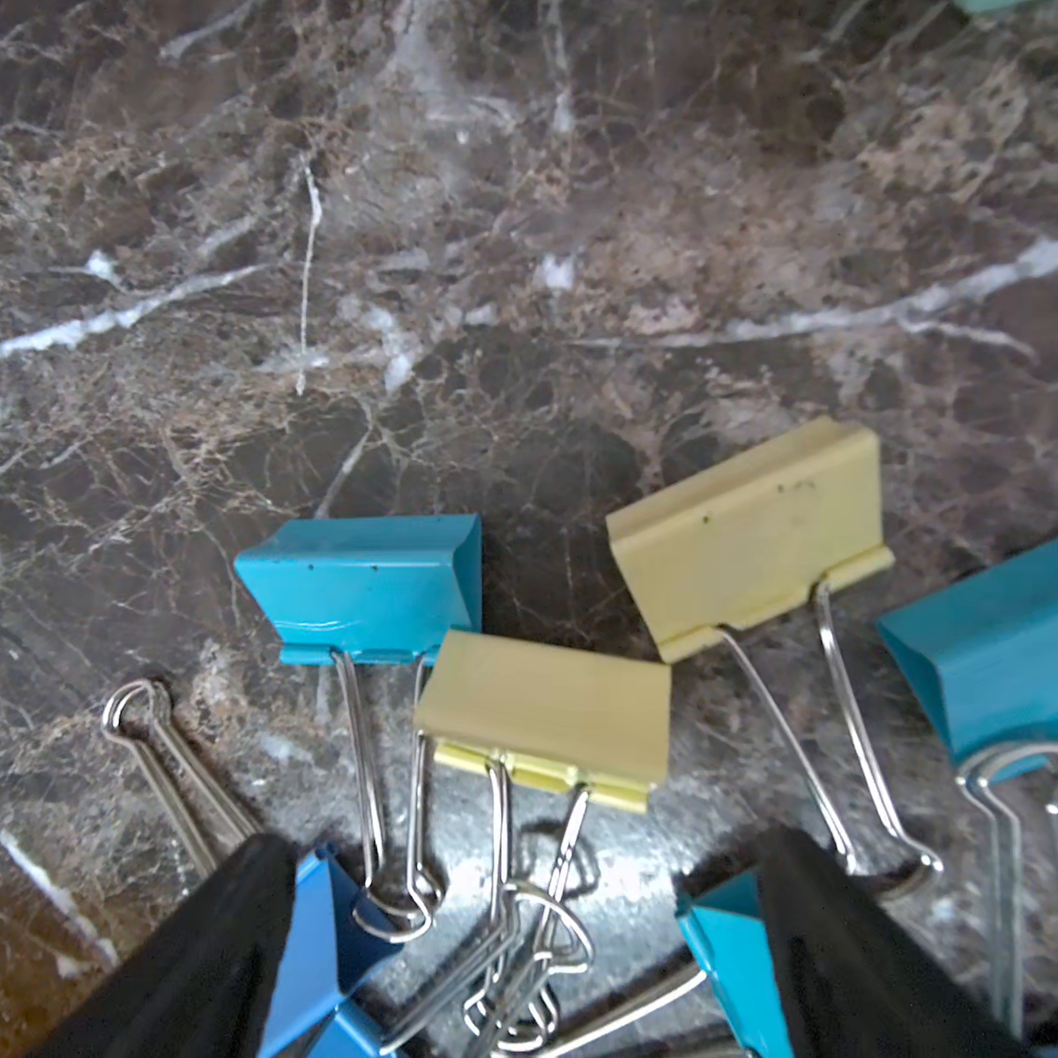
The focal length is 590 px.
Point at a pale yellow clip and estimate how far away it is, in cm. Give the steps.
Position in the image: (567, 714)
Edges: (419, 700), (668, 741)
Size in the image = sqrt((668 - 419)^2 + (741 - 700)^2) = 252 px
Physical size: about 5.0 cm
Distance from the camera = focal length * physical size / size in the image = 590 * 5.0 / 252 = 11.7 cm
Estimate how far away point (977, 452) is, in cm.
12.3
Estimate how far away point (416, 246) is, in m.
0.143
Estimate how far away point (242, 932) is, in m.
0.080
